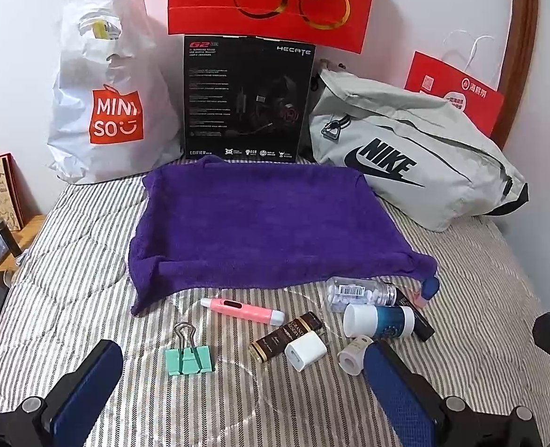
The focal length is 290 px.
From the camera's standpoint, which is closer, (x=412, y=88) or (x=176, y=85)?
(x=176, y=85)

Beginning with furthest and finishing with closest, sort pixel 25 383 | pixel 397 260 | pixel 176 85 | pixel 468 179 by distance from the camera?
pixel 176 85 > pixel 468 179 > pixel 397 260 > pixel 25 383

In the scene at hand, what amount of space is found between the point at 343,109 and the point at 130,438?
1.804 ft

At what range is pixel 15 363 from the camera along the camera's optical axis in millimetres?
187

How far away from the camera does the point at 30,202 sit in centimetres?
58.7

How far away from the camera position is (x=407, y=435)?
6.4 centimetres

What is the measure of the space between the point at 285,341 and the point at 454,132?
41.4 centimetres

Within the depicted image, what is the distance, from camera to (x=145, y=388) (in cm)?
21.2

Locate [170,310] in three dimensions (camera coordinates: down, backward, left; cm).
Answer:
(9.1, -28.2, 11.1)

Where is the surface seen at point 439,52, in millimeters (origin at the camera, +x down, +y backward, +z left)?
(-405, -499, -386)

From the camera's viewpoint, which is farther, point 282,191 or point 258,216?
point 282,191

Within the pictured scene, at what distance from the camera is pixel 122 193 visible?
0.42 meters

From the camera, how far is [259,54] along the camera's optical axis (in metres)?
0.41

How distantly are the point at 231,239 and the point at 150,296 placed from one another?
131 millimetres

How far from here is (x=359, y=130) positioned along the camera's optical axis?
475mm

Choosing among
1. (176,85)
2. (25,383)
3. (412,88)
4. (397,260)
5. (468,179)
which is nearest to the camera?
(25,383)

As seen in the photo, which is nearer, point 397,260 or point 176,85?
point 397,260

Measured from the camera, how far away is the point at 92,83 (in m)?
0.32

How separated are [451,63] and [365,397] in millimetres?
706

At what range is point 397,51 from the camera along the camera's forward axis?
0.50 m

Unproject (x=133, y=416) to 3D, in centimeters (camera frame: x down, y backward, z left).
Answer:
(16.8, -18.9, 12.3)

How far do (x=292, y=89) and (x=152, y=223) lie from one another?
1.037 feet

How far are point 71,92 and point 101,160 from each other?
12.9 cm
